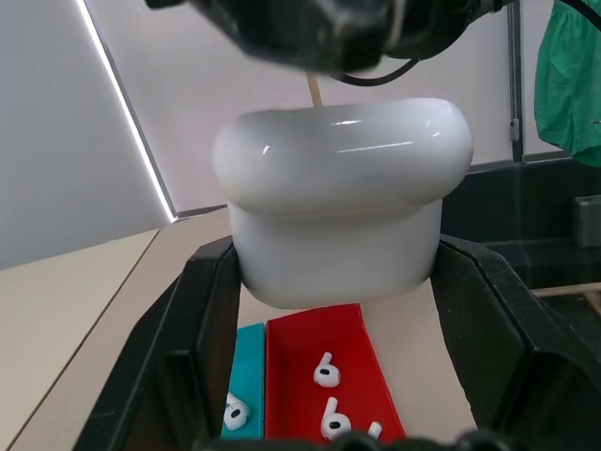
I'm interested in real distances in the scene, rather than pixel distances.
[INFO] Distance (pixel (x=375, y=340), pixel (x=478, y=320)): 22.6 cm.
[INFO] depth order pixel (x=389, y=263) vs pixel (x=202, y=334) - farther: Pixel (x=389, y=263).
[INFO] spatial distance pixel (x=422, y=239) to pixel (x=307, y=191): 3.1 cm.
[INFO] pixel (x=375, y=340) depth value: 28.5 cm.
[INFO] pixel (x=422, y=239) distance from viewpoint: 8.5 cm.
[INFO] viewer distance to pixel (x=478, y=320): 7.2 cm.
